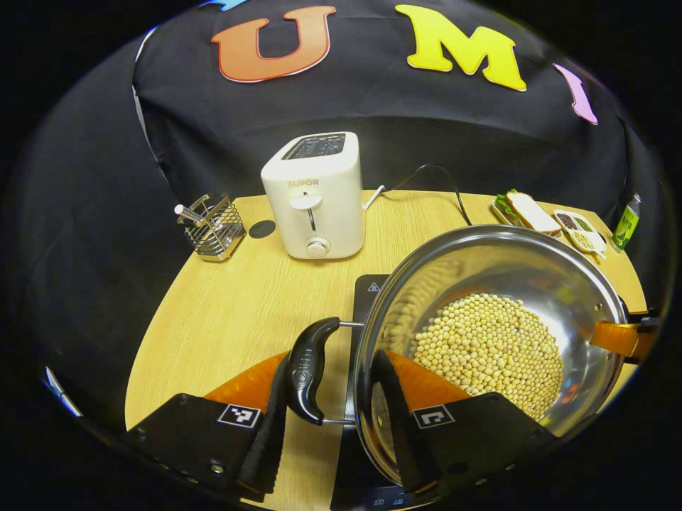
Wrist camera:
For the pot at 488,341 versus the wooden table at 225,320, the deeper object is the wooden table.
The nearer to the camera, of point 257,184 and the induction cooktop at 366,298, is the induction cooktop at 366,298.
The camera is separated from the white toaster at 315,195 by 24.5 cm.
Looking through the camera, point 359,266 is about 32.1 cm away.
For point 479,251 versus point 346,89, the deeper object is point 346,89.
From the look of it, point 445,286 is 19.9 cm from the camera.
